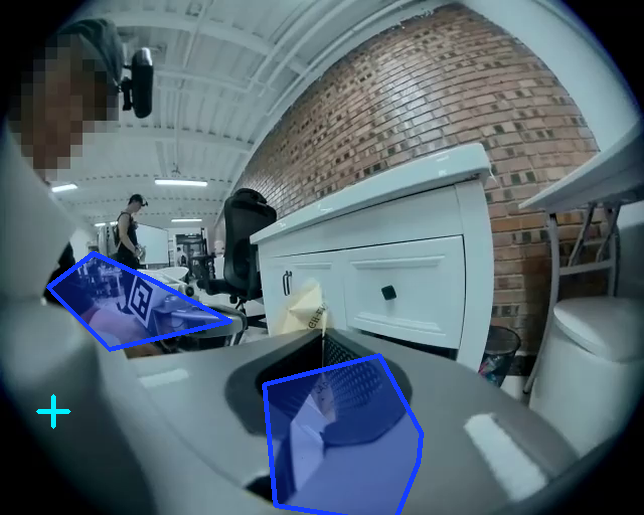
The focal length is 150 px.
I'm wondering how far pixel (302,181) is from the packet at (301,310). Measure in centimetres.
Estimated: 134.2 centimetres.

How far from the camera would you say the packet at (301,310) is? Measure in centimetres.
It's 11.0 centimetres away.

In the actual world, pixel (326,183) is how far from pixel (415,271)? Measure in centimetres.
About 95.6 centimetres apart.

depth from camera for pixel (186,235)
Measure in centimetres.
The depth is 388.9 centimetres.

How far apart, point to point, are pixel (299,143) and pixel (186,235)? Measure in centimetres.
493.0 centimetres or so.

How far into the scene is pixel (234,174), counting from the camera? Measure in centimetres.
313.8 centimetres.

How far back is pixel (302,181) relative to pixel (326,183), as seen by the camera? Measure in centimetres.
Pixel (302,181) is 20.8 centimetres farther back.

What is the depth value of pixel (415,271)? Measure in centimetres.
Pixel (415,271) sits about 27.6 centimetres away.

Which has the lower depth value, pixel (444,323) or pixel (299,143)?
Pretty sure it's pixel (444,323).

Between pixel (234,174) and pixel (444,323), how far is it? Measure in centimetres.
Roughly 430.5 centimetres in a straight line.

